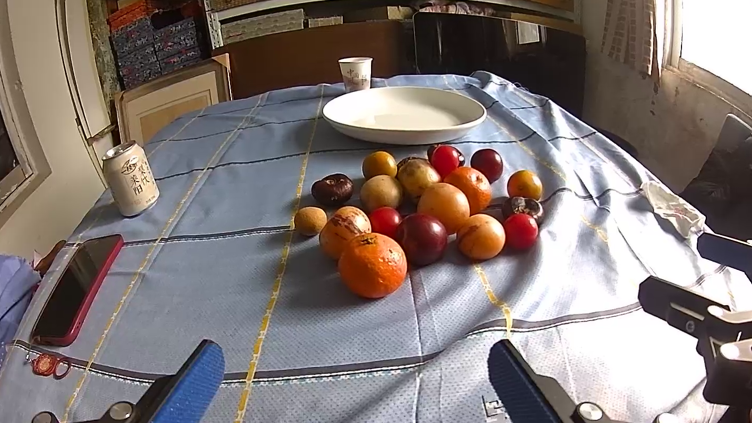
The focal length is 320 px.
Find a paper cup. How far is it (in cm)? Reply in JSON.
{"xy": [356, 74], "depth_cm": 61.2}
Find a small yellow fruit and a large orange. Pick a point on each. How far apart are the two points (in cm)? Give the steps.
Small yellow fruit: at (379, 163), depth ≈ 32.7 cm
Large orange: at (373, 265), depth ≈ 20.7 cm
Gap across the image ≈ 10.2 cm
Depth gap = 32.7 - 20.7 = 12.0 cm
Total distance = √(gap across the image² + depth gap²) = √(10.2² + 12.0²) = 15.7 cm
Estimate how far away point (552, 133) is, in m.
0.445
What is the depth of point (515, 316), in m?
0.182
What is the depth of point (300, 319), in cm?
21.5
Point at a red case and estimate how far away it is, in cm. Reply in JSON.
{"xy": [78, 289], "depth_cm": 25.1}
